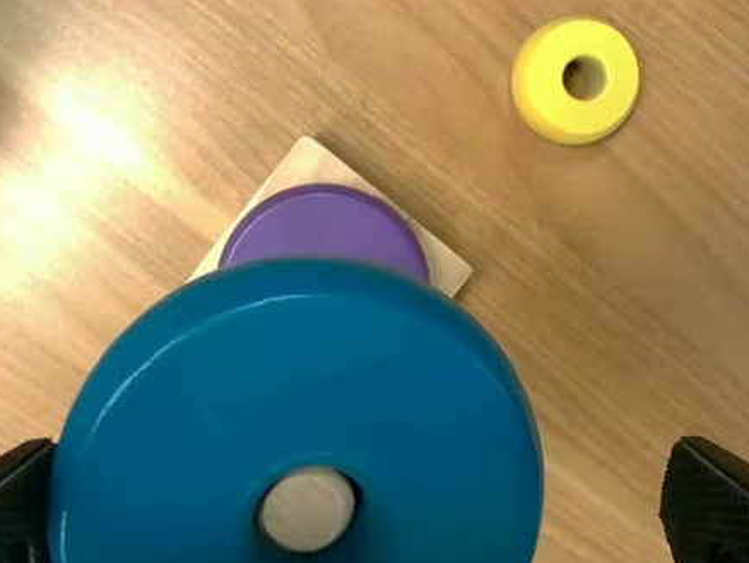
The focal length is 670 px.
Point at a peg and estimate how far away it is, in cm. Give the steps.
Location: (308, 510)
Endpoints: (275, 543), (341, 476)
Apparent span = sqrt((341 - 275)^2 + (543 - 476)^2) = 94 px
Real span: about 1.2 cm
Distance from the camera = focal length * real span / apparent span = 670 * 1.2 / 94 = 8.6 cm
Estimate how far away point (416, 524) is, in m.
0.086
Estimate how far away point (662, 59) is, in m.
0.271
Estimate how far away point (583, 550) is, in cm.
29.1
